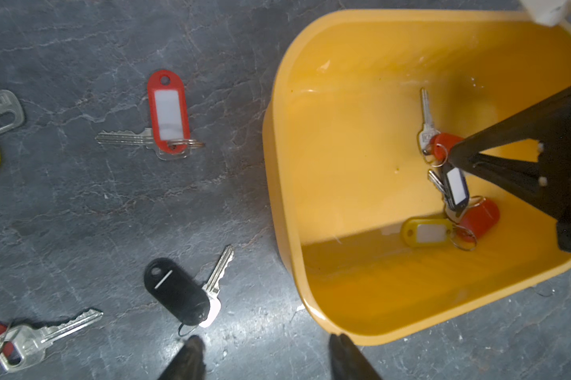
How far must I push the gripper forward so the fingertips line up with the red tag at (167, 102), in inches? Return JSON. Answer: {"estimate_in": 4.4}
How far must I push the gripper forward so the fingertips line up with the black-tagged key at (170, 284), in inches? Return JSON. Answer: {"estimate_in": 2.6}
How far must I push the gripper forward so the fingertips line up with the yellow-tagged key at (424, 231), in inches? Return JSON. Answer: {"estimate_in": 4.9}
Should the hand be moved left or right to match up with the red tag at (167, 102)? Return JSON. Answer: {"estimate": "left"}
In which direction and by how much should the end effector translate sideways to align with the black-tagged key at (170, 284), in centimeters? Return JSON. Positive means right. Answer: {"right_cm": -6.2}
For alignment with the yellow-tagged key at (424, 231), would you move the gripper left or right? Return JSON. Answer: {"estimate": "right"}
